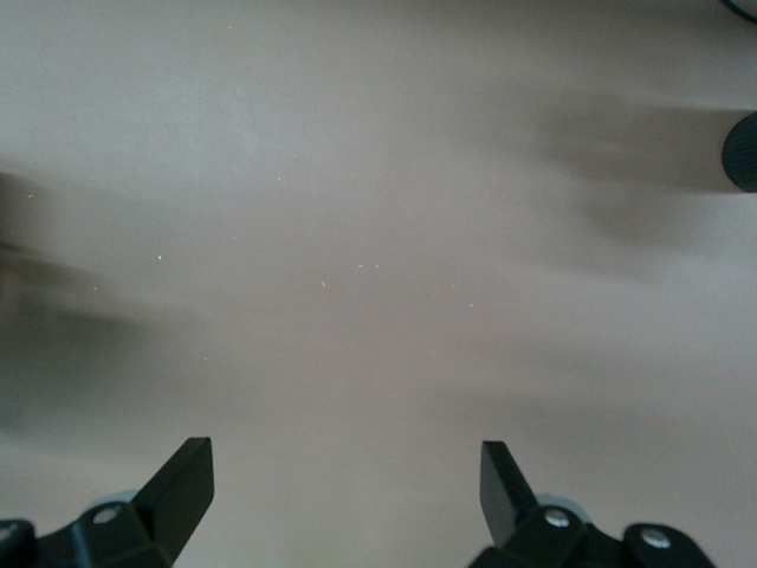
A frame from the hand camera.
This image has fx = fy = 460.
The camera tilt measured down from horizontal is 81°.
